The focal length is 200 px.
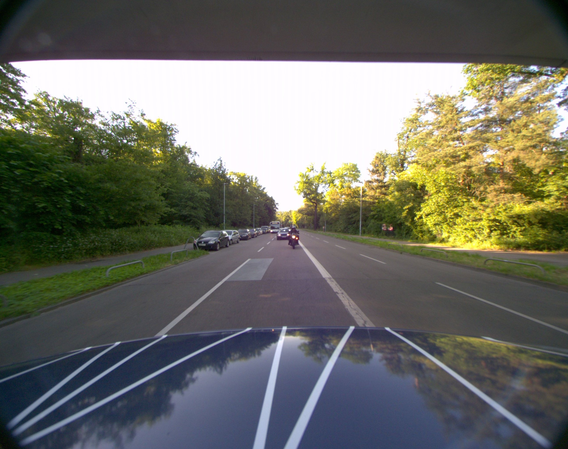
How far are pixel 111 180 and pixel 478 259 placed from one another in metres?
19.3

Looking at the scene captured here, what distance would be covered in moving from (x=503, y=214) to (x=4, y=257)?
24170 mm

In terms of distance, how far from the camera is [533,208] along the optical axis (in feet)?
38.0

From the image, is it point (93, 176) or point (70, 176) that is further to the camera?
point (93, 176)

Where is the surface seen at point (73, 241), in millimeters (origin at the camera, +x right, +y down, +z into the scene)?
(-9640, 691, 9083)

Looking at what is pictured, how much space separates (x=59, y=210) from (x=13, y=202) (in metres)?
1.97

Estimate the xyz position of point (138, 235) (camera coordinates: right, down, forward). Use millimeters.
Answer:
(-10802, 636, 14674)

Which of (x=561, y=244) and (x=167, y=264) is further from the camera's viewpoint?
(x=561, y=244)

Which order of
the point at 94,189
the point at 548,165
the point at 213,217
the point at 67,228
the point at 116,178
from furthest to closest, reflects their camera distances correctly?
the point at 213,217 → the point at 548,165 → the point at 116,178 → the point at 94,189 → the point at 67,228

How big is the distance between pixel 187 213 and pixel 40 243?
16.0 meters

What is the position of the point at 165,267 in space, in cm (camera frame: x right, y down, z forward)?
(-521, 177, 871)

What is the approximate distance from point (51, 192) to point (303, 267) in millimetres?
10296

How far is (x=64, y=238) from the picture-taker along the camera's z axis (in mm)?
8709

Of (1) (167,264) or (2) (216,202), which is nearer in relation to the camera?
(1) (167,264)

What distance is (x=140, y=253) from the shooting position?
12710 millimetres

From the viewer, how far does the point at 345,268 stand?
8280mm

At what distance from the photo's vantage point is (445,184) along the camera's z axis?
1509 centimetres

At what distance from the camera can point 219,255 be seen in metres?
12.9

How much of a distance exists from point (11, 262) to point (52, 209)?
6.96 feet

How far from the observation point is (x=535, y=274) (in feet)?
22.4

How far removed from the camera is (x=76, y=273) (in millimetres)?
7500

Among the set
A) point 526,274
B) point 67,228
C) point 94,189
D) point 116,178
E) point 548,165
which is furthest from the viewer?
point 548,165

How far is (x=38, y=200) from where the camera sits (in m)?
7.75
